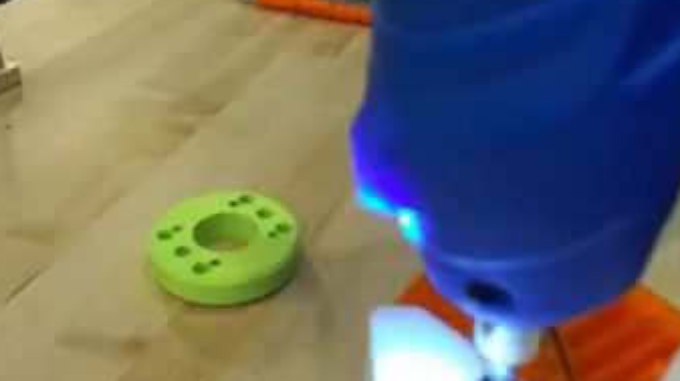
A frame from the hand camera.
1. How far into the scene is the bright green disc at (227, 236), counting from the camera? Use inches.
About 17.8 inches.
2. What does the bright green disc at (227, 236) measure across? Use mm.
About 85 millimetres.
